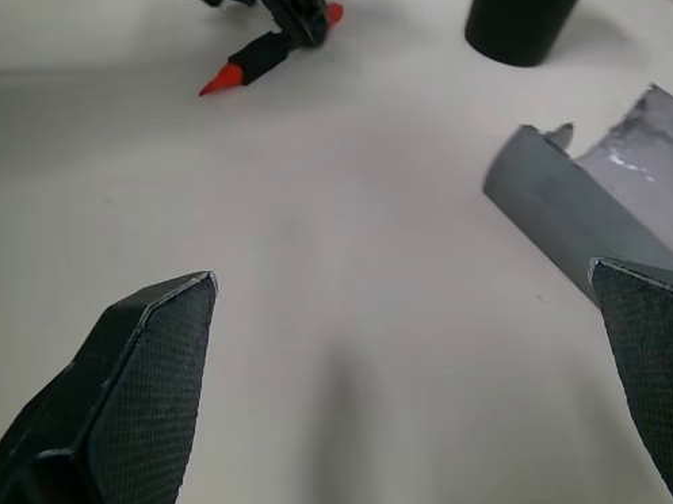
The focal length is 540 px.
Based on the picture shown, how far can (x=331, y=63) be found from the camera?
303 millimetres

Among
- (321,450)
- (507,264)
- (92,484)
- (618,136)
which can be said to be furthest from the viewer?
(618,136)

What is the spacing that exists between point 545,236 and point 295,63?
164 millimetres

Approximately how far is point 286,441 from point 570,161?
0.507 ft

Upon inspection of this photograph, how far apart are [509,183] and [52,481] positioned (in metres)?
0.216

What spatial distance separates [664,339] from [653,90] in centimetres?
24.8

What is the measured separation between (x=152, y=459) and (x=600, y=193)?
194mm

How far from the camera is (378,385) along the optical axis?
0.174 meters

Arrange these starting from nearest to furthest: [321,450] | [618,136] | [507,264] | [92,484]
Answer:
[92,484] < [321,450] < [507,264] < [618,136]

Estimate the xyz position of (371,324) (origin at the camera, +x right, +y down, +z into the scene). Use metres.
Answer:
(0.013, 0.026, 0.189)

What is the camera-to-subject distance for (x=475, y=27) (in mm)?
339

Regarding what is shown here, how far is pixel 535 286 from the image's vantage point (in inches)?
8.48

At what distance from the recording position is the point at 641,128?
0.904 feet

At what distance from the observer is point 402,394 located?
0.173 meters

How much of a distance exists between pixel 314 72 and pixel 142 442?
25.8 centimetres

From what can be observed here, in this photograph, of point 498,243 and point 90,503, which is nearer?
point 90,503

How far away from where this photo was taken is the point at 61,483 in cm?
5.6

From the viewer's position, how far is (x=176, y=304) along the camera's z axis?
82 mm

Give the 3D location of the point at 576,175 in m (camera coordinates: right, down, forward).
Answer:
(0.097, -0.031, 0.213)

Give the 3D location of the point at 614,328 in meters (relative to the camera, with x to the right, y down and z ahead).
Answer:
(0.050, 0.014, 0.094)

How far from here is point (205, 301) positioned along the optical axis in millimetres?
96

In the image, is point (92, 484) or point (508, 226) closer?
point (92, 484)
